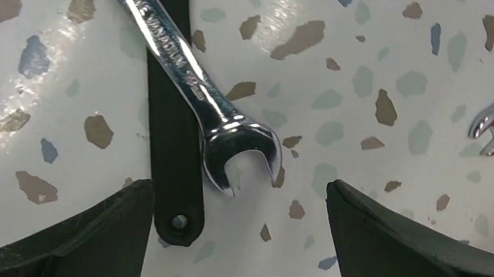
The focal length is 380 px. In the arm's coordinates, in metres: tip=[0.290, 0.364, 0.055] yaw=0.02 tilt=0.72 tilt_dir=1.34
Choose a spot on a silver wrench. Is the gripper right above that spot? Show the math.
Silver wrench: at (230, 133)
Going straight down, the gripper lands at: (223, 165)
Offset right in the picture ≈ 0.003 m
Offset up in the picture ≈ 0.016 m
Picture right, in the arm's axes = (cos(yaw), sin(yaw)) = (cos(0.02), sin(0.02)) = (1.000, 0.020)
Picture up, in the arm's axes = (-sin(yaw), cos(yaw)) = (-0.020, 1.000)
Move = offset right × picture right + offset up × picture up = 0.003 × (1.000, 0.020) + 0.016 × (-0.020, 1.000) = (0.003, 0.016) m
Target = tip + move = (0.290, 0.364) + (0.003, 0.016) = (0.293, 0.380) m
Distance to move = √(0.003² + 0.016²) = 0.016 m
Lined up (within 0.02 m)? 0.016 < 0.02, so yes
